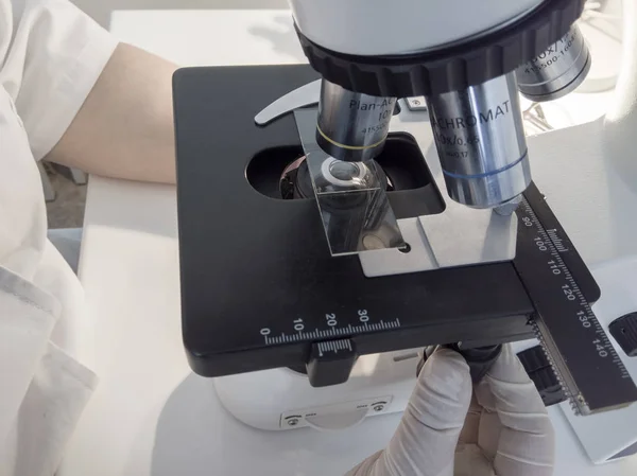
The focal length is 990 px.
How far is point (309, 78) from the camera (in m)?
0.378
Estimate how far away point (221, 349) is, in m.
0.304
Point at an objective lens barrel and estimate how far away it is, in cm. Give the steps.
Pixel: (481, 142)
Endpoints: (475, 86), (489, 207)
Apparent size = √((489 - 475)² + (207 - 86)²) = 122 px
Physical size ≈ 3.5 cm
Depth = focal length × physical size / apparent size = 990 × 3.5 / 122 = 28.4 cm
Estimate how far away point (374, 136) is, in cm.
30.4
